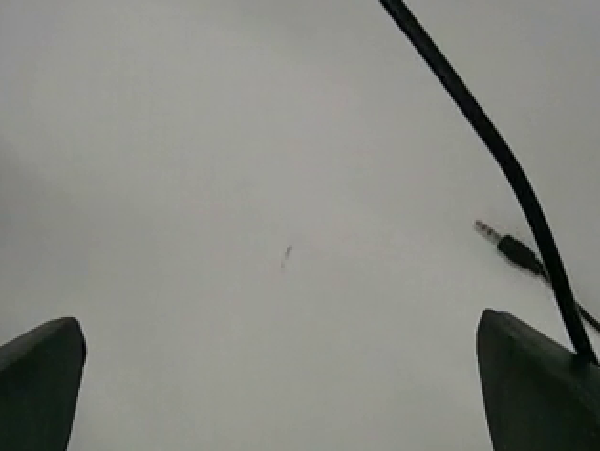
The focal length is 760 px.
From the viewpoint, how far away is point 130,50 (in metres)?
0.463

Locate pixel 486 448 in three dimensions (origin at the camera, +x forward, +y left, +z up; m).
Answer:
(0.293, -0.073, -0.087)

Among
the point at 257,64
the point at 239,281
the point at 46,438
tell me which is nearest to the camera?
the point at 46,438

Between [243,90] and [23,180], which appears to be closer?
[243,90]

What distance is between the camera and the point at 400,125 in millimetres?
348

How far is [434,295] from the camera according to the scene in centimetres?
31.9

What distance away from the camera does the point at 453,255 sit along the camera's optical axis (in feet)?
1.045

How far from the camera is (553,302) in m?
0.292

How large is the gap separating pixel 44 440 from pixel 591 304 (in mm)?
219

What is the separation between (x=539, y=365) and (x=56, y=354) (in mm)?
81

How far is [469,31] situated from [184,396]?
0.223 metres

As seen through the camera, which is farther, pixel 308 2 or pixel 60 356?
pixel 308 2

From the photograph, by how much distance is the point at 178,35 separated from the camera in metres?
0.443

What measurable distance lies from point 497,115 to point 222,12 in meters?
0.181

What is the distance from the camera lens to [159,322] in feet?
1.311

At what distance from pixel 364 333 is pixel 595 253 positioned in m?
0.103

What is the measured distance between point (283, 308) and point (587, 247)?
0.462 ft

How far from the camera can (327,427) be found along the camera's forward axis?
33.2 cm

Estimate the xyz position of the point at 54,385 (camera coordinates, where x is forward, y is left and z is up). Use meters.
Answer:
(0.131, 0.043, -0.028)

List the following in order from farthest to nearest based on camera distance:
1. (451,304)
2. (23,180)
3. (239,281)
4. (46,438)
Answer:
(23,180)
(239,281)
(451,304)
(46,438)

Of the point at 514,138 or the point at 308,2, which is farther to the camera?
the point at 308,2

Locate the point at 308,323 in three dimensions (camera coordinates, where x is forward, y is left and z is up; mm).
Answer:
(350, -4, -46)

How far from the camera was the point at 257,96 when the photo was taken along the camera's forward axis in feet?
1.309
